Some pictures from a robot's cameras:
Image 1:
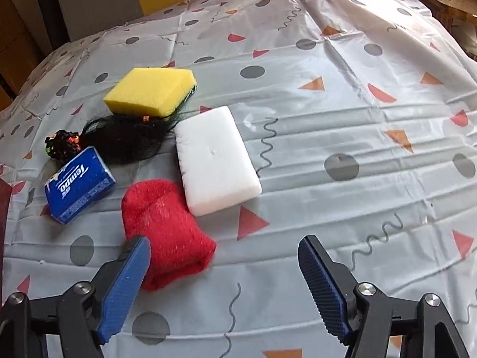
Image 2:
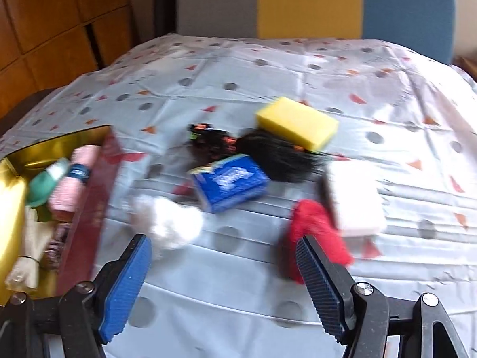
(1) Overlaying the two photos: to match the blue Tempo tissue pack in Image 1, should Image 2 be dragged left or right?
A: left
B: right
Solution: A: left
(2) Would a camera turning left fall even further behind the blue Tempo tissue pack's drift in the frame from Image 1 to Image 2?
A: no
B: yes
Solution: B: yes
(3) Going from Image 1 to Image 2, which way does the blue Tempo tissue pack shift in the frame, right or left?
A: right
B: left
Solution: A: right
